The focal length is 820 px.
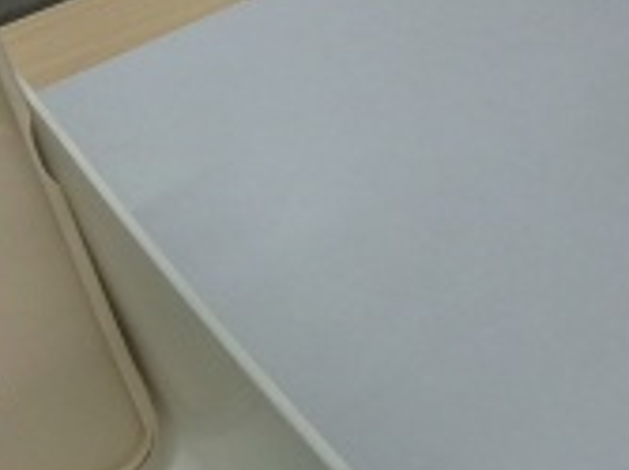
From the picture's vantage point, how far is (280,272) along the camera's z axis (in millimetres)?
313

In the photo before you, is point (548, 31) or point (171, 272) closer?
point (171, 272)

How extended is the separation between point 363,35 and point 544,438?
0.23 metres

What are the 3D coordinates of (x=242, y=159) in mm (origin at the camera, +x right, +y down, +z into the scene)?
(-31, -33, 354)

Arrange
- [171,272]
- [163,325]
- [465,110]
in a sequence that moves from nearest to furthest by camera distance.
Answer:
1. [171,272]
2. [163,325]
3. [465,110]

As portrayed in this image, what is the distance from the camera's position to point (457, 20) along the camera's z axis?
425mm

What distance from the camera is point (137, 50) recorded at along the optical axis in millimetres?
408

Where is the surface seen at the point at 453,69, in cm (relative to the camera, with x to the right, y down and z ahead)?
(6.8, -8.1, 39.8)

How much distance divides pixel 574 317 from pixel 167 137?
0.19 m

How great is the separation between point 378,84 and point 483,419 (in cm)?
17.7

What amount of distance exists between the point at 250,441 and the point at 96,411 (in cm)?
7.8

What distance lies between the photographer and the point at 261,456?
7.23 inches

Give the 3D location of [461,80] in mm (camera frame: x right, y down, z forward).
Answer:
(70, -75, 392)

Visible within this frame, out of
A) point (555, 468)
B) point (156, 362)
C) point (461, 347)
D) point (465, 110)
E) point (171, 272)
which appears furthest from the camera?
point (465, 110)

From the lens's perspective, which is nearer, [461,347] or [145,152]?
[461,347]

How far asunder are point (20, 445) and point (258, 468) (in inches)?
3.35

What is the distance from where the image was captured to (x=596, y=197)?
34.0 cm

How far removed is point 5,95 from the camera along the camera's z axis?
0.754 feet

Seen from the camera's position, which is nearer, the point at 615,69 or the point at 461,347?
the point at 461,347

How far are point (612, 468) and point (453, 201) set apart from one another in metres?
0.12

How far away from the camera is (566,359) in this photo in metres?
0.29

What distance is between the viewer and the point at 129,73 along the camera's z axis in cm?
39.5

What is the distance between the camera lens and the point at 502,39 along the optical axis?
413 millimetres
